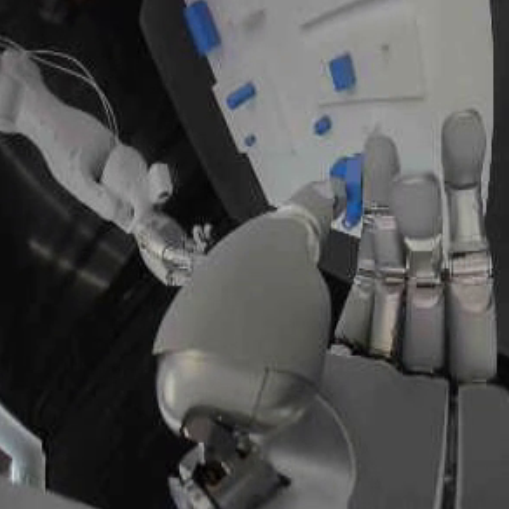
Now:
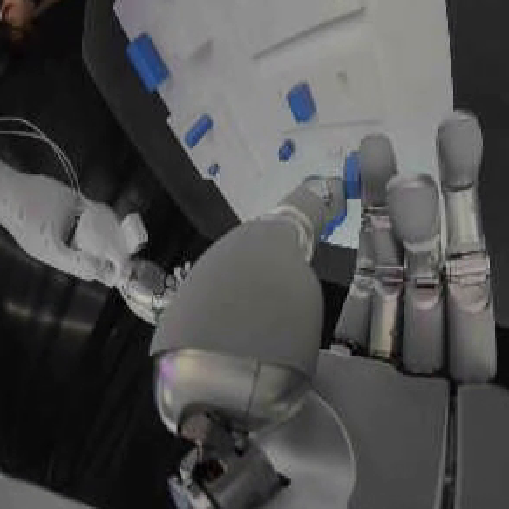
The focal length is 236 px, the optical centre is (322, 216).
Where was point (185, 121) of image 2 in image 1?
[229, 87]
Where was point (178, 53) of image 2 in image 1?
[232, 19]
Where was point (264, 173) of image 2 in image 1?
[297, 148]
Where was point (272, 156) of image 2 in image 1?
[308, 129]
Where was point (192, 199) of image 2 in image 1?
[225, 174]
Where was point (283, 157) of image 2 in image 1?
[318, 131]
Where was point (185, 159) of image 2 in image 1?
[224, 129]
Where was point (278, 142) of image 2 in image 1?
[315, 115]
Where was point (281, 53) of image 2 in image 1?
[329, 23]
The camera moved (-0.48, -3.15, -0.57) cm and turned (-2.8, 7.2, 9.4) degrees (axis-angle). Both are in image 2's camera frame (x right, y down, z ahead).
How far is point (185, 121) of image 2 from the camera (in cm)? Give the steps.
In image 1: (229, 87)
Lens distortion: too large to triangulate
Depth ≈ 30.5 cm
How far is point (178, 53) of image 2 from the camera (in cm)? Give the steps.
In image 1: (232, 19)
Lens distortion: too large to triangulate
Depth ≈ 19.8 cm
